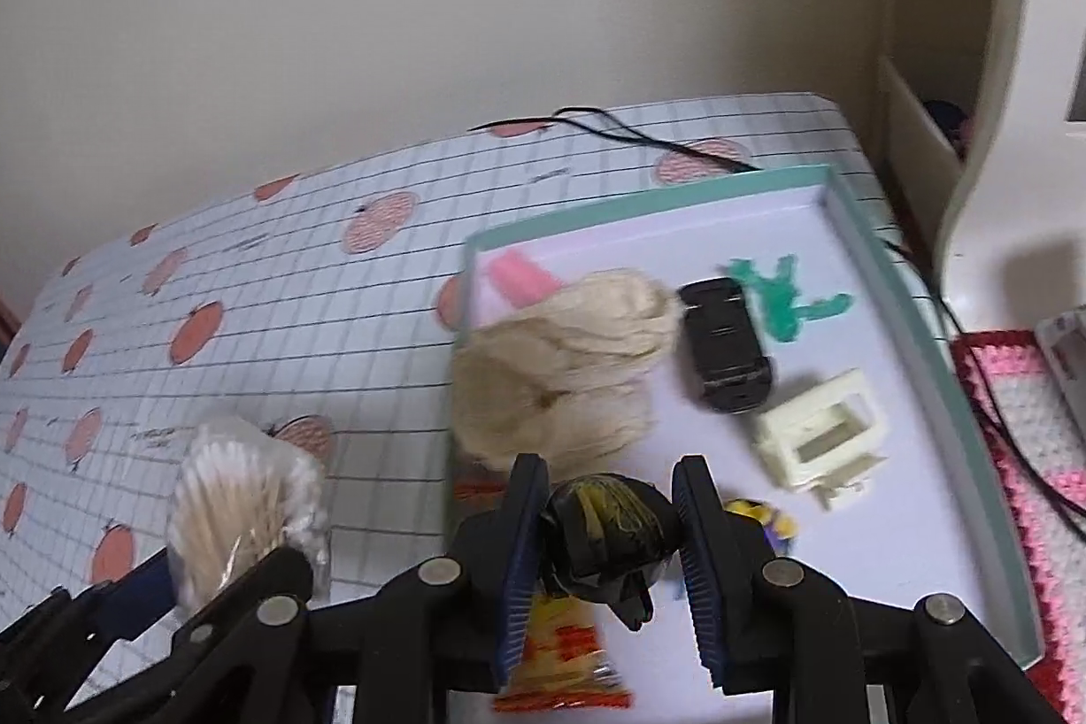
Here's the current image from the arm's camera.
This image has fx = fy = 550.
The cream knitted cloth is approximately 7cm in width.
The distance of the cream knitted cloth at (551, 380) from the tray at (930, 527) is about 18cm.
